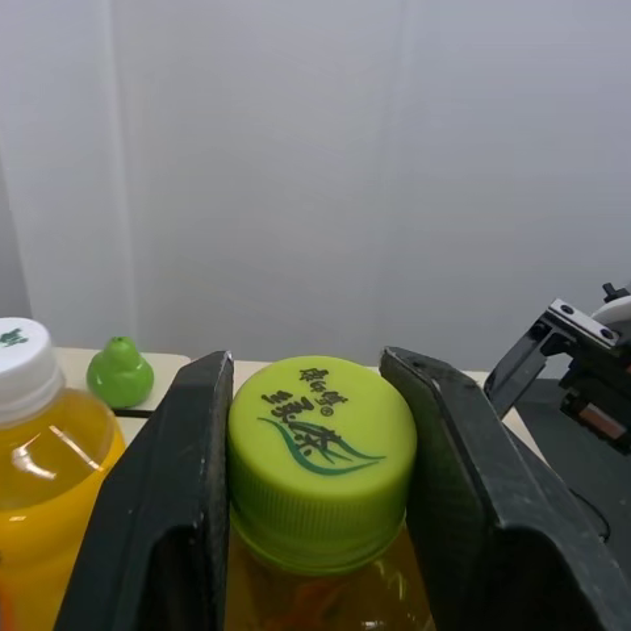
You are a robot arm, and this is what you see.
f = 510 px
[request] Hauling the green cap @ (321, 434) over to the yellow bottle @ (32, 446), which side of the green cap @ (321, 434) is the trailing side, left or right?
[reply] right
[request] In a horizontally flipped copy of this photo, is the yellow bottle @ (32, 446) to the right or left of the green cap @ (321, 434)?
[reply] right
